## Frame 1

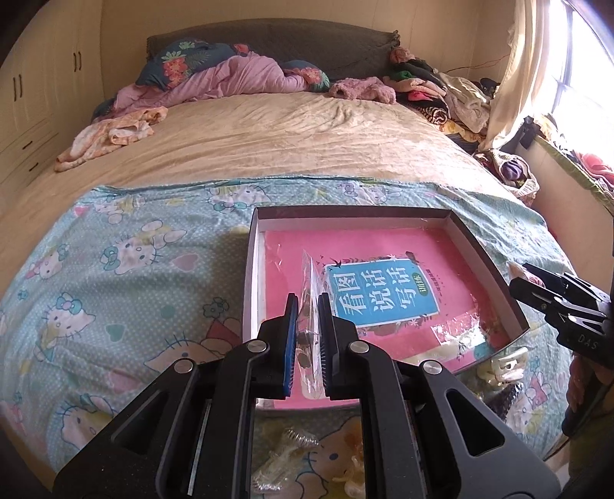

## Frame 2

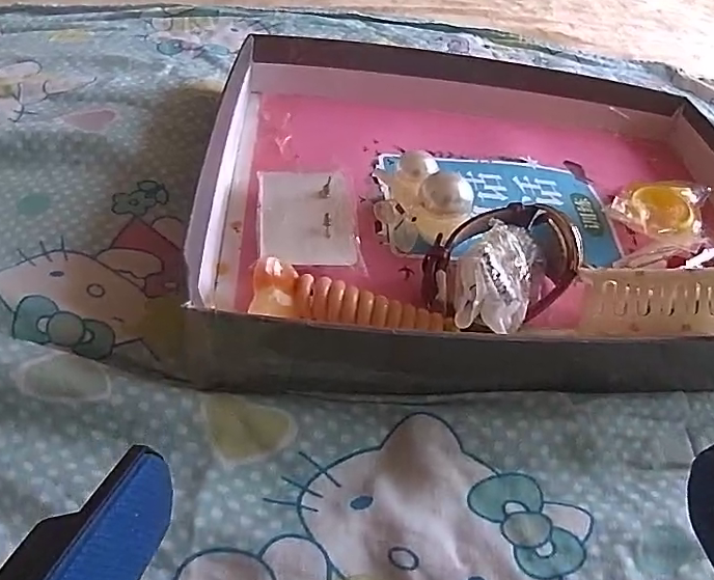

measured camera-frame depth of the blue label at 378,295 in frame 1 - 24 centimeters.
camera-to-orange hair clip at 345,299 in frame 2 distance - 24 centimeters.
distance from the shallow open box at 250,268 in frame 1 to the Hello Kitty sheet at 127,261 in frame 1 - 18 centimeters.
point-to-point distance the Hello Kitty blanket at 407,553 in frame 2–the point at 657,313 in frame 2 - 13 centimeters.
